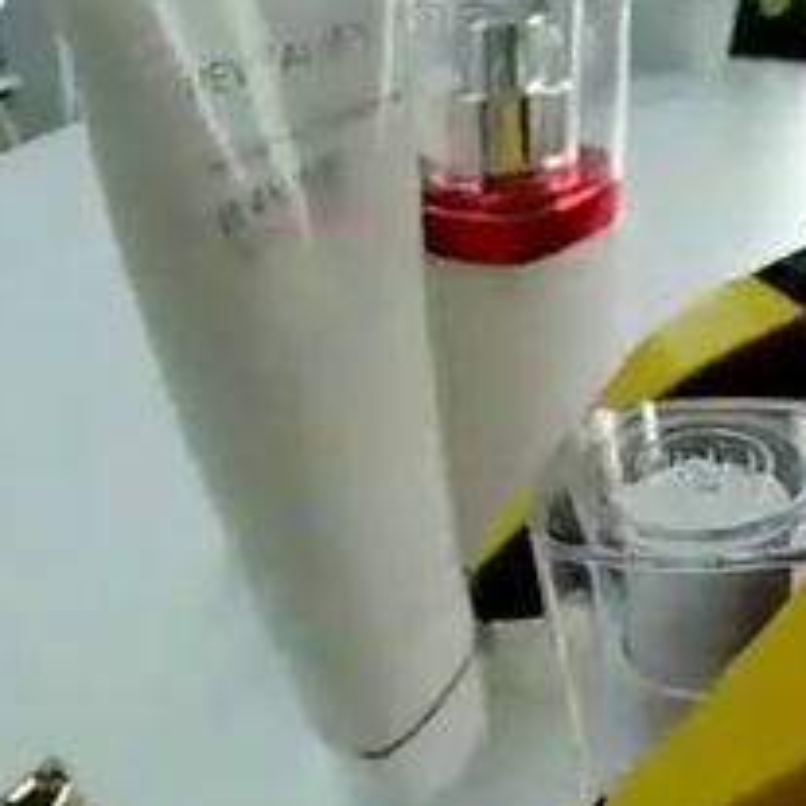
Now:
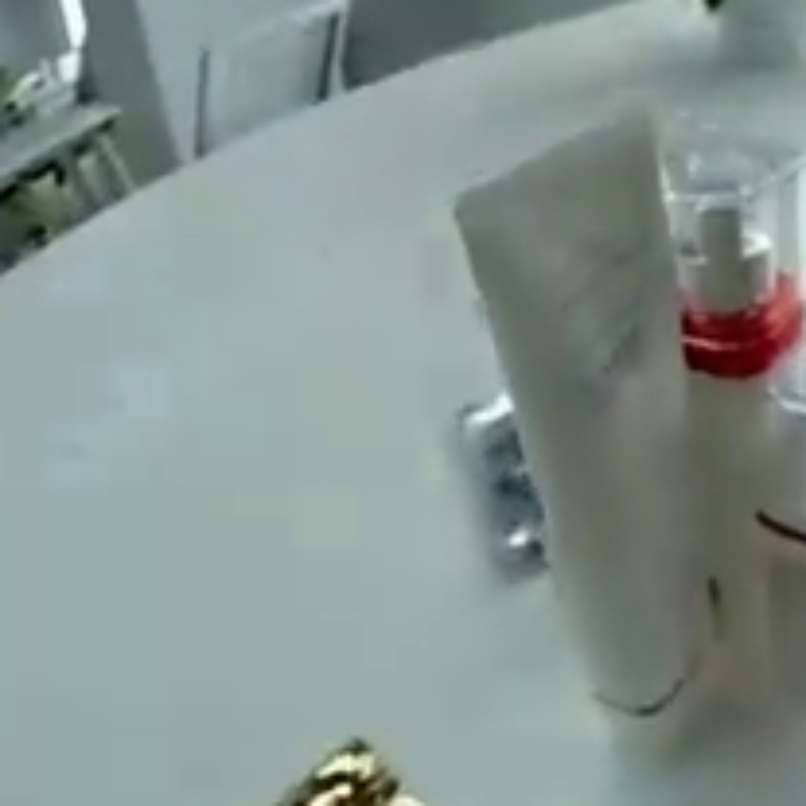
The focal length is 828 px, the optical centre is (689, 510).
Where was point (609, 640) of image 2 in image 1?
[306, 650]
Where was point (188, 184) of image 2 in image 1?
[54, 148]
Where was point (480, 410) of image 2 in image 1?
hidden
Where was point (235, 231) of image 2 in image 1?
[82, 193]
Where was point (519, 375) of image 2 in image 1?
[121, 189]
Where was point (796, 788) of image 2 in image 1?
out of view
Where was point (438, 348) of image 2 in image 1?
hidden
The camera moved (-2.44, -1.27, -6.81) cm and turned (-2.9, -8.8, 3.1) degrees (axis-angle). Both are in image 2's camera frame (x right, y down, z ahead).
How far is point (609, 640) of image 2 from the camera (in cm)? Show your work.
Match in image 1: (306, 650)
Lens distortion: too large to triangulate
Depth by eye ~ 21.1 cm
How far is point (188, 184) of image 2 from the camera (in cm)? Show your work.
Match in image 1: (54, 148)
Lens distortion: too large to triangulate
Depth by eye ~ 80.0 cm
